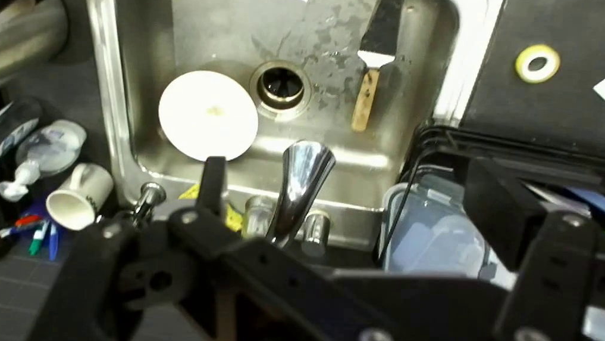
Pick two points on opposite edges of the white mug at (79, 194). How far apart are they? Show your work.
True size ≈ 7.3 cm
Opposite edges: (64, 180), (97, 211)
Apparent size = √((97 - 64)² + (211 - 180)²) = 45 px
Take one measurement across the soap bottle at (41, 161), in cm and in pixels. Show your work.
True size ≈ 7.2 cm
Opposite edges: (26, 138), (50, 175)
Apparent size = √((50 - 26)² + (175 - 138)²) = 44 px
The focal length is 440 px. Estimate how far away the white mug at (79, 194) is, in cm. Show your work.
Depth = focal length · true size / apparent size = 440 · 7.3 / 45 = 71.4 cm
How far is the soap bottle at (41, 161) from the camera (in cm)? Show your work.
Depth = focal length · true size / apparent size = 440 · 7.2 / 44 = 72.0 cm
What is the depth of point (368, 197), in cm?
76.0
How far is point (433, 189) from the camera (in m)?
0.594
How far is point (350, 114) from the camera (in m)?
0.791
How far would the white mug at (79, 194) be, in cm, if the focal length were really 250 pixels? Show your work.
Depth = focal length · true size / apparent size = 250 · 7.3 / 45 = 40.6 cm
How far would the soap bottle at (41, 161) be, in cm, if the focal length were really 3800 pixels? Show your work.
Depth = focal length · true size / apparent size = 3800 · 7.2 / 44 = 621.8 cm
